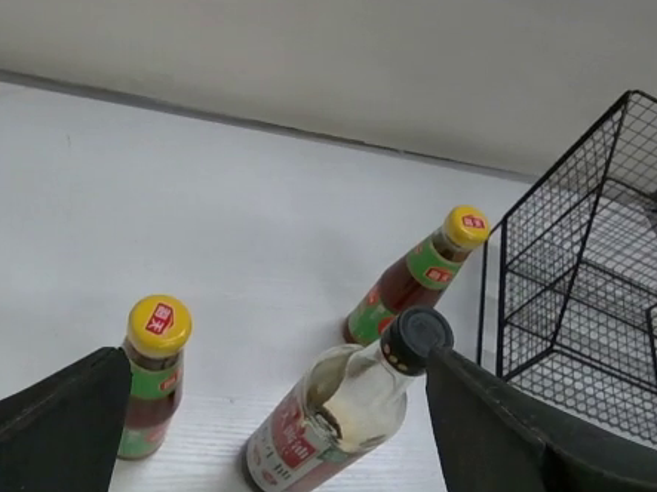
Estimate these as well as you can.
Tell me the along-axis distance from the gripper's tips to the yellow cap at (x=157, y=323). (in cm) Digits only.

9.6

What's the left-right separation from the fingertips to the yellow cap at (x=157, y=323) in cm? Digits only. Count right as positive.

-6.7

